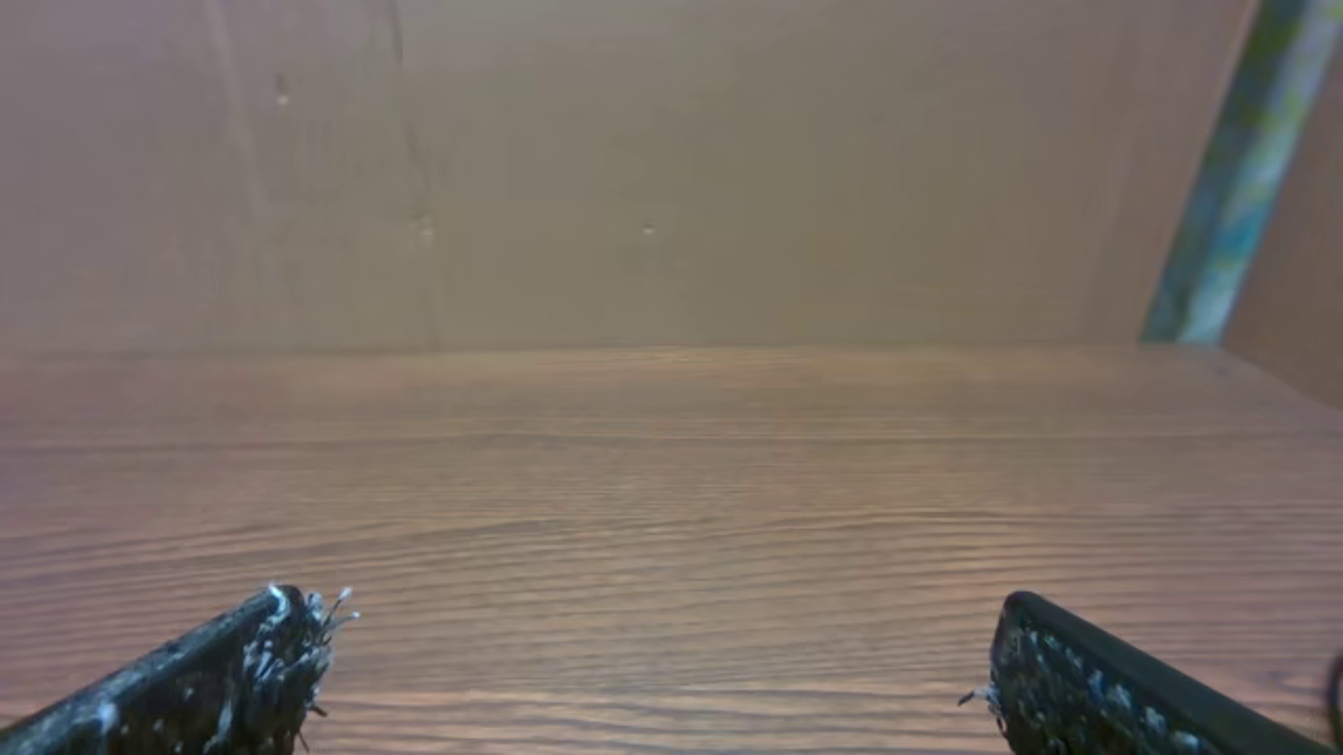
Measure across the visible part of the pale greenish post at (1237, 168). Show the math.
Real size ≈ 6.7 cm
Opposite edges: (1205, 157), (1280, 184)
Size in pixels = √((1280 − 1205)² + (184 − 157)²) = 80 px
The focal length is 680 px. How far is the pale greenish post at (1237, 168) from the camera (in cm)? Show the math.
Depth = focal length × real size ÷ size in pixels = 680 × 6.7 ÷ 80 = 57.0 cm
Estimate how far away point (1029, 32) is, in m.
0.54
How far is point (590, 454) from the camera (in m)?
0.47
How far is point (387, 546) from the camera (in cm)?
38.7
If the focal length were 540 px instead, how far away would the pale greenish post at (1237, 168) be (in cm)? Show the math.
Depth = focal length × real size ÷ size in pixels = 540 × 6.7 ÷ 80 = 45.2 cm
